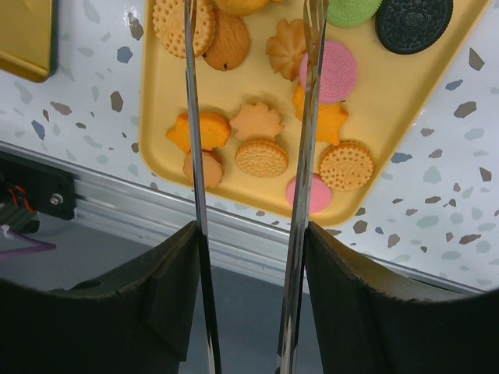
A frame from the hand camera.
Splitting the image down the middle, would the left piece hold less or more of the black cookie at pixel (409, 25) than the right piece? -> less
If you average the pixel positions of the black cookie at pixel (409, 25) and the orange cookie at pixel (255, 122), is the result to the right or left of the orange cookie at pixel (255, 122)? -> right
